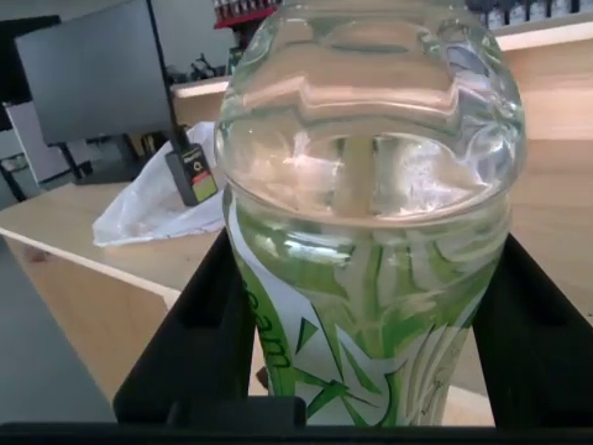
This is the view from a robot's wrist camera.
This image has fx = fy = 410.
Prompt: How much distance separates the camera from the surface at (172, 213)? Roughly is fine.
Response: The surface at (172, 213) sits about 73 centimeters away.

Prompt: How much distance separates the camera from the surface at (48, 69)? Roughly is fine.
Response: The surface at (48, 69) sits about 120 centimeters away.

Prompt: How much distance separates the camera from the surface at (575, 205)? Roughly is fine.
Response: The surface at (575, 205) sits about 39 centimeters away.

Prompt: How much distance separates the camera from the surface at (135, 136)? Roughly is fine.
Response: The surface at (135, 136) sits about 112 centimeters away.

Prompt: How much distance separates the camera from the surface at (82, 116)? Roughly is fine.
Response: The surface at (82, 116) sits about 118 centimeters away.

